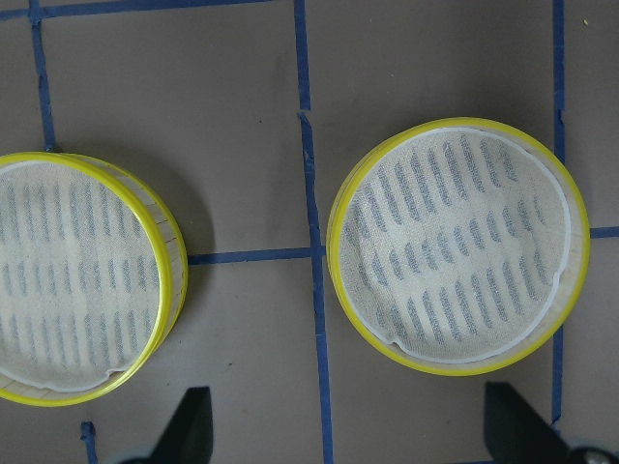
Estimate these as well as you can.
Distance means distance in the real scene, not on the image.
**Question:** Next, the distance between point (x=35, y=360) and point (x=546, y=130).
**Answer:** 53.2 centimeters

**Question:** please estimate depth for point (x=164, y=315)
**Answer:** 38.7 centimeters

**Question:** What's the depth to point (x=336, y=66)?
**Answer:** 41.8 centimeters

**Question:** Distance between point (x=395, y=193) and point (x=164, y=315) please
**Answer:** 23.0 centimeters

